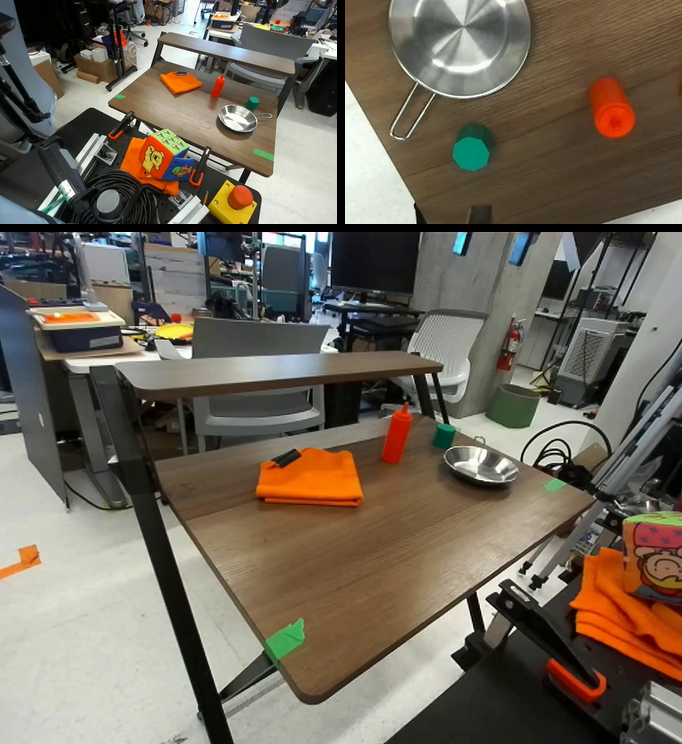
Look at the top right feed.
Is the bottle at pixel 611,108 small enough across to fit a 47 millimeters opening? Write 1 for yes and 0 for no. 1
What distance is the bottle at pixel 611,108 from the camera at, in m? 0.403
